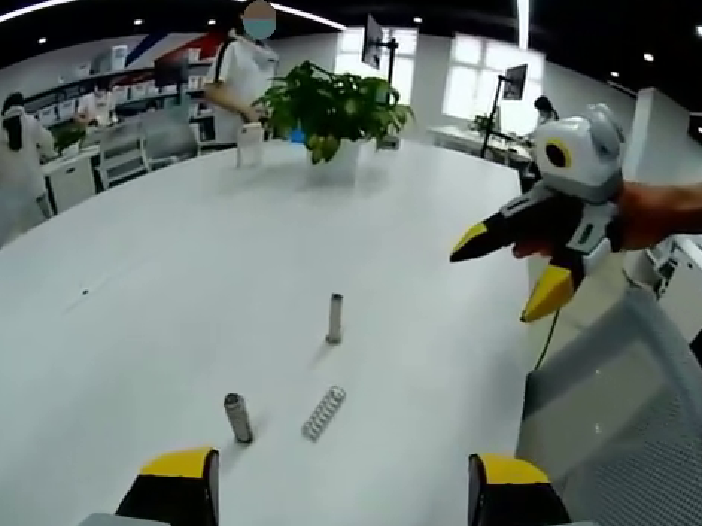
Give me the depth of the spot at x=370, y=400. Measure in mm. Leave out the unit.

265

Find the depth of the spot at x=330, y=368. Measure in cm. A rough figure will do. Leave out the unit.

29

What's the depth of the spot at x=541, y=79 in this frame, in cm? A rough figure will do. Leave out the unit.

364

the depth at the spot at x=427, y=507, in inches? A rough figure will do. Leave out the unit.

7

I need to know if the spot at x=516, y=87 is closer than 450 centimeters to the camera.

yes

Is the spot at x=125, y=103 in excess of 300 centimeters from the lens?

yes

